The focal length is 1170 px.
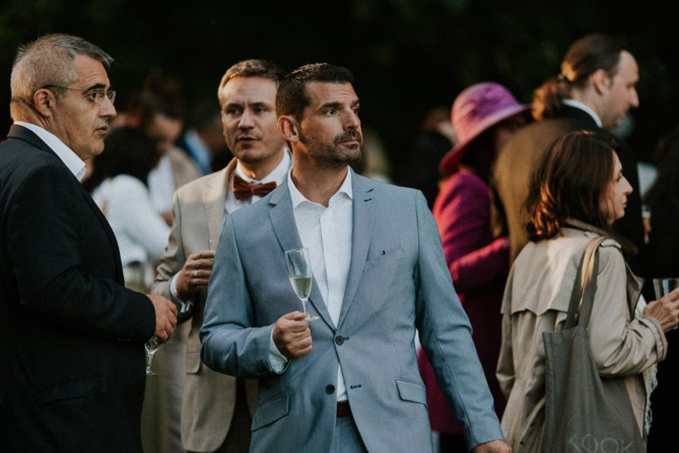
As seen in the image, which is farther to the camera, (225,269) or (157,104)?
(157,104)

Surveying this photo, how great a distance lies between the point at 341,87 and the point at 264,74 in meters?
1.01

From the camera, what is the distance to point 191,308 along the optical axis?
16.3 ft

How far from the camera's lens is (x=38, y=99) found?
423 centimetres

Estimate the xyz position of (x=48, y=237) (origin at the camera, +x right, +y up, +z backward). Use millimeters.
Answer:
(-965, -36, -3892)

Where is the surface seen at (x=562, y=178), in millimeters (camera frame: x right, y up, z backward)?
(933, 201, -4906)

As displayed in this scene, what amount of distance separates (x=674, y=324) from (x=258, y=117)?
1.96m

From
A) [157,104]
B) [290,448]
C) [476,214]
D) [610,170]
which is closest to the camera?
[290,448]

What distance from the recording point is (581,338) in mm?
4537

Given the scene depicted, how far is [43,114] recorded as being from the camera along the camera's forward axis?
4237 millimetres

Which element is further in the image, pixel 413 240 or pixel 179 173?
pixel 179 173

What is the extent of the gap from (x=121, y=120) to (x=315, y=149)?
211 inches

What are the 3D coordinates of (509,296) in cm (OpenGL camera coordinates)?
(75, -31, -516)

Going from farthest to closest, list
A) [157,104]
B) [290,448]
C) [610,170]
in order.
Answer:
[157,104] > [610,170] > [290,448]

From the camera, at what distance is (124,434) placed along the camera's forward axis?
13.3ft

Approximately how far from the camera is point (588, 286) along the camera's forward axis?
466 cm

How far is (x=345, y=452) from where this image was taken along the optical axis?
4.01 m

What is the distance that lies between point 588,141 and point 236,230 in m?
1.58

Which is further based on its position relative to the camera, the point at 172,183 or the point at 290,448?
the point at 172,183

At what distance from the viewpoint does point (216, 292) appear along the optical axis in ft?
14.0

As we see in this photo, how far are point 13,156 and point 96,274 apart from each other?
1.62 ft

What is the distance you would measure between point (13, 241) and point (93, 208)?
325 mm

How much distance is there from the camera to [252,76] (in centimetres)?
525
